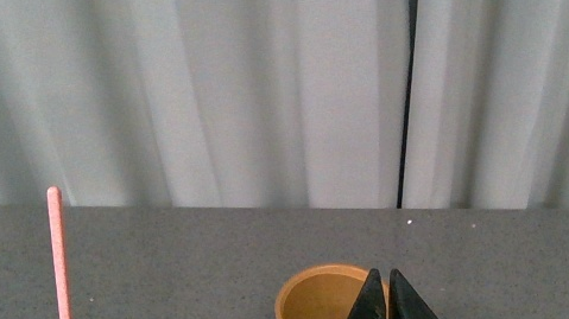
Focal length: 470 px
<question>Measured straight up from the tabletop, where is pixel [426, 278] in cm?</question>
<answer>0.0 centimetres</answer>
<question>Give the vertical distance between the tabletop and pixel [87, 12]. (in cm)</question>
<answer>25.9 centimetres</answer>
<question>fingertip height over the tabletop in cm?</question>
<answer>29.0 centimetres</answer>
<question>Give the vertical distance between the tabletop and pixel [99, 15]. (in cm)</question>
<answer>25.4 centimetres</answer>
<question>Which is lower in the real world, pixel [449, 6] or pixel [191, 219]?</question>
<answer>pixel [191, 219]</answer>
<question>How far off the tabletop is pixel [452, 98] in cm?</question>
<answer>15.6 centimetres</answer>
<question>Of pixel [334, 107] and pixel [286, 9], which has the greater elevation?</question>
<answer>pixel [286, 9]</answer>
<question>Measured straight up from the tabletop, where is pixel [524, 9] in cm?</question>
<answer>25.6 centimetres</answer>
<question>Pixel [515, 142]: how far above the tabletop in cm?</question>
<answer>9.5 centimetres</answer>
